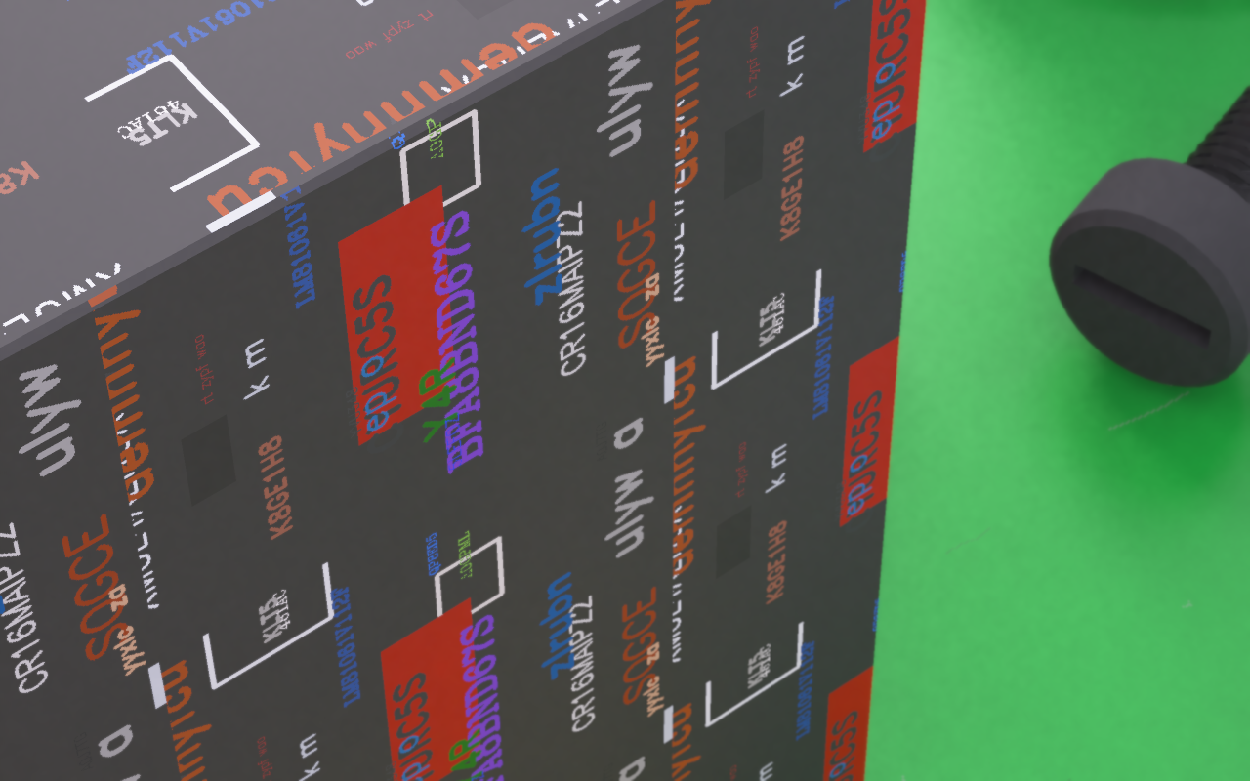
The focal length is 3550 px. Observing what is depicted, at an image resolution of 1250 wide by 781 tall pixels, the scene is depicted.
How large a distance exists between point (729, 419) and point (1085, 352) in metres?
0.198

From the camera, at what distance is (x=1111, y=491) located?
1.943ft

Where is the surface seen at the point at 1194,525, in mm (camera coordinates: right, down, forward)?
(94, 22, 587)

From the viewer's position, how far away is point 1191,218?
1.905 feet

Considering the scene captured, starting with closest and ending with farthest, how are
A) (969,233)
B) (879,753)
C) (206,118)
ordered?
(206,118), (879,753), (969,233)

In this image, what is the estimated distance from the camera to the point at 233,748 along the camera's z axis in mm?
402

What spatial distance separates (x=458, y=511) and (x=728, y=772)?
99 mm

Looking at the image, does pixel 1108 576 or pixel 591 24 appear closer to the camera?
pixel 591 24

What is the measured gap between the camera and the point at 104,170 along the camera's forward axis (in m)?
0.348

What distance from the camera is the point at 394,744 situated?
424mm

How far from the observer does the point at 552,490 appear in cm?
41.0

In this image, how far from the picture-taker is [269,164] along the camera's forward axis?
348 mm

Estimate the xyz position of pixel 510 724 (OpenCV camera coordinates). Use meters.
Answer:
(-0.014, 0.041, 0.439)

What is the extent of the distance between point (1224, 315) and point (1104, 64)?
3.51 inches

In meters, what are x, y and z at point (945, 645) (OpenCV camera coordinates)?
(0.052, 0.041, 0.572)

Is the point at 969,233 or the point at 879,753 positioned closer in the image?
the point at 879,753

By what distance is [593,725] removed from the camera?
0.453 metres

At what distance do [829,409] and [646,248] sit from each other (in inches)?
2.23

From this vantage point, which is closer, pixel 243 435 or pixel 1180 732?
pixel 243 435

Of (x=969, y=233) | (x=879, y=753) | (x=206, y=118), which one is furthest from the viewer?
(x=969, y=233)

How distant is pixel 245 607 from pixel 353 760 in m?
0.041

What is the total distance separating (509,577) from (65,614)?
6.7 cm

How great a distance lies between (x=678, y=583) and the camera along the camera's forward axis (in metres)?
0.443
